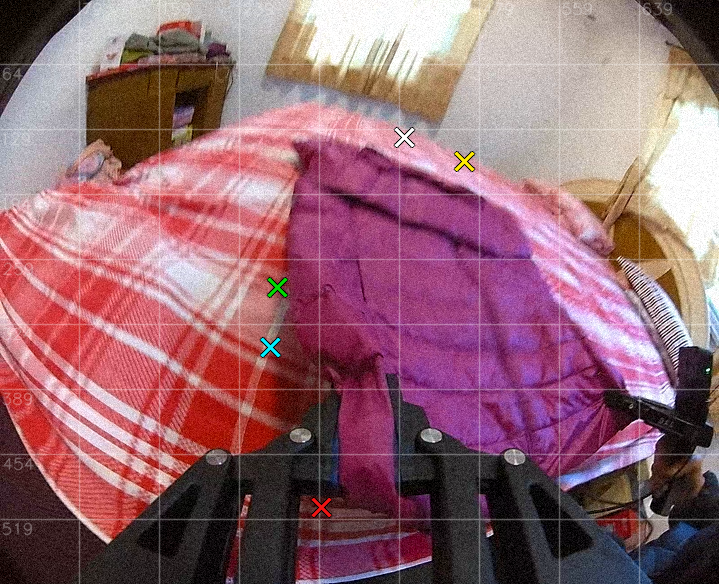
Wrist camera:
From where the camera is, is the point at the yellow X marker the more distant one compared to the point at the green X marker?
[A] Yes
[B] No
A
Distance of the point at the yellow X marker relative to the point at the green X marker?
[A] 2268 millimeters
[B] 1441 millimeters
B
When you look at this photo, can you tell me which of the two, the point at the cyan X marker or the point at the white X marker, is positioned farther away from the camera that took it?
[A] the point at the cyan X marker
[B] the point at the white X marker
B
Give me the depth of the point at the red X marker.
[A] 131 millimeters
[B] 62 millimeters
A
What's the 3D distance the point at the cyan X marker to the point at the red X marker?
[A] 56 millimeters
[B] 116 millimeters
B
